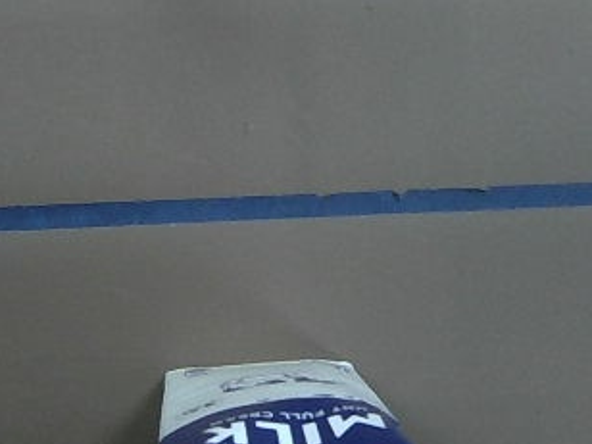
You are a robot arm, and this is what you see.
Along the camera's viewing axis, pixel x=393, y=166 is 14.6 inches out.
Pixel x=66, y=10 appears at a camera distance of 14.0 inches.
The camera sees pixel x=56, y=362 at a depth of 14.1 inches.
